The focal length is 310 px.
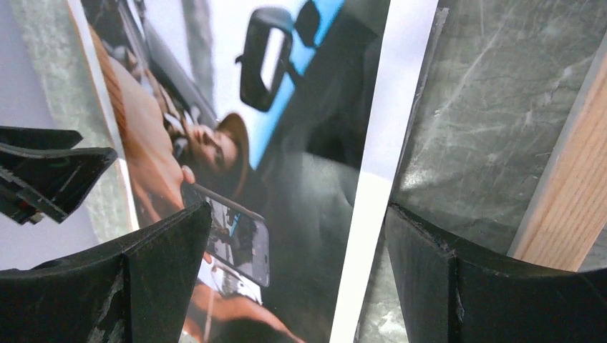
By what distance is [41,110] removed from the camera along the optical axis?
0.451 m

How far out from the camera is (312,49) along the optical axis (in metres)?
0.142

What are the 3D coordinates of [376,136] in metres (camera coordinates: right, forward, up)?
(0.030, 0.139, 0.015)

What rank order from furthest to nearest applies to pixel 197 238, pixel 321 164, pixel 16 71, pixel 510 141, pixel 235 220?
pixel 16 71 > pixel 235 220 > pixel 321 164 > pixel 197 238 > pixel 510 141

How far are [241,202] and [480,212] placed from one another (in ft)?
0.501

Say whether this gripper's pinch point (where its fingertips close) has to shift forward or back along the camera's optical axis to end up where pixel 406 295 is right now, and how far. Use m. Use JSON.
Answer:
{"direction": "back", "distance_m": 0.033}

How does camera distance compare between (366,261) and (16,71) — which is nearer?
(366,261)

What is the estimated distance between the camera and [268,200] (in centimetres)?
20.3

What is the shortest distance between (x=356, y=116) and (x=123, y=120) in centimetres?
25.0

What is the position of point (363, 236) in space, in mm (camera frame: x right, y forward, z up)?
(29, 166, -35)

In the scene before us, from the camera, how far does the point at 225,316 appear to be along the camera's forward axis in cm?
31.0

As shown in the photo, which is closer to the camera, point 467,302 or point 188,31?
point 467,302

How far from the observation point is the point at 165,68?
8.68 inches

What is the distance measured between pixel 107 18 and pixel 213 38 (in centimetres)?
12.7

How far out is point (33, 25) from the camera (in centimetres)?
36.2

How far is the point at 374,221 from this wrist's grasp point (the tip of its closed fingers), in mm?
41

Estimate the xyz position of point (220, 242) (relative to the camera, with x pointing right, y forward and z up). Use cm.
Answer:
(-7.6, 26.3, -6.2)

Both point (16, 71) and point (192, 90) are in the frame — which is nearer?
point (192, 90)

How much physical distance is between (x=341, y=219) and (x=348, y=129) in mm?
51

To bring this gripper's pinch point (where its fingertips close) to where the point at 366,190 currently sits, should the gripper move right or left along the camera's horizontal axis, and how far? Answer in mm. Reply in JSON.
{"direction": "right", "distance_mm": 34}

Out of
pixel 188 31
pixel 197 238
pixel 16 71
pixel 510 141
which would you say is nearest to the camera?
pixel 510 141

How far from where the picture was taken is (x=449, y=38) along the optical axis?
111 millimetres

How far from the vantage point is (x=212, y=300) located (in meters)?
0.314

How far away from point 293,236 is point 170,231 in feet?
0.341

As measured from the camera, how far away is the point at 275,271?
0.745 feet

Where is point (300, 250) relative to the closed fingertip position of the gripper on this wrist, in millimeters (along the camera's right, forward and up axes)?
(1, 52, -33)

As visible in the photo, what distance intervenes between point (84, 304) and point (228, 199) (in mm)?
166
